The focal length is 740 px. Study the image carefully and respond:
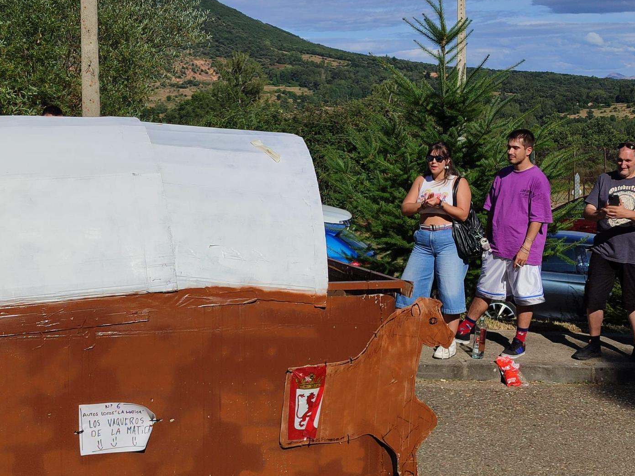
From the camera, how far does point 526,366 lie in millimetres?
6067

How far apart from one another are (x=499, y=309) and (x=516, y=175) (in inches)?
121

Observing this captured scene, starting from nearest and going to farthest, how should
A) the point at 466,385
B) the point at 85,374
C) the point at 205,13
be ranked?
the point at 85,374
the point at 466,385
the point at 205,13

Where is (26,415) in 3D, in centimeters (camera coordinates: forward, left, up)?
(293, 116, -71)

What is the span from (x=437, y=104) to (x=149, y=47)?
1270 centimetres

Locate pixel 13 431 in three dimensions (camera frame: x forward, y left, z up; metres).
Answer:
(2.93, 1.21, -0.77)

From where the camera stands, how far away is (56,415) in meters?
2.98

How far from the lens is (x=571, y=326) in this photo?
8099mm

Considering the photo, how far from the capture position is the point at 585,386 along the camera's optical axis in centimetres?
597

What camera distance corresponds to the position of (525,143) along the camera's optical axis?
5779 millimetres

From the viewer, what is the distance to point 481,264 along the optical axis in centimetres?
644

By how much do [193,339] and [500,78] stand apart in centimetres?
555

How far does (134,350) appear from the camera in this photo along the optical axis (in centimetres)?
304

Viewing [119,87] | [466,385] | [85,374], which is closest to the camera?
[85,374]

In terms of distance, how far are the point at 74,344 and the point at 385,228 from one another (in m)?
5.01

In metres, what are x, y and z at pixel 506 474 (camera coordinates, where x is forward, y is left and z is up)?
(4.36, -1.11, -1.39)

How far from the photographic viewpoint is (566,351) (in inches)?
257

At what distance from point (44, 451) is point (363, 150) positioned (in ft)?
17.9

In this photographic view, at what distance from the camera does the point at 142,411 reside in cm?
309

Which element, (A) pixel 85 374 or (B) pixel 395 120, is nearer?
(A) pixel 85 374

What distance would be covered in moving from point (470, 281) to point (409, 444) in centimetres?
431

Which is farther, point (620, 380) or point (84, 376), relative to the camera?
point (620, 380)

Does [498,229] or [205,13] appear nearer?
[498,229]
